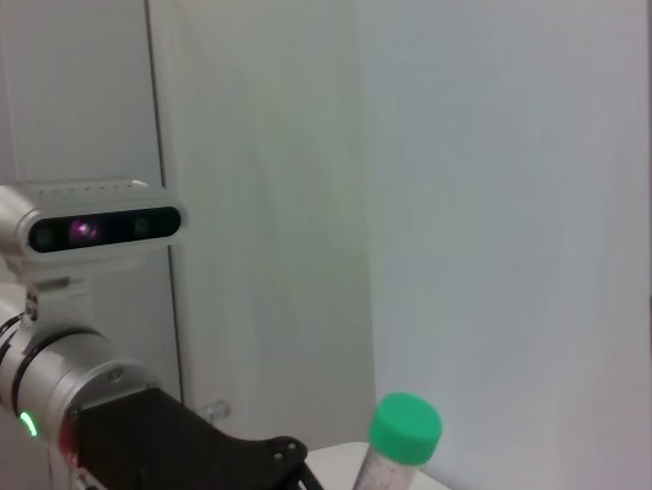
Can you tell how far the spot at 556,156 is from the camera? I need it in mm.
around 630 mm
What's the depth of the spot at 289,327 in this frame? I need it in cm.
around 151.2 cm
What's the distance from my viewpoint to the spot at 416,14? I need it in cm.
around 77.7 cm
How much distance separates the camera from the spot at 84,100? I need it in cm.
around 202.3 cm
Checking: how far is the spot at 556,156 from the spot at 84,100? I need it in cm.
around 166.2 cm
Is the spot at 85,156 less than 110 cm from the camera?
nope
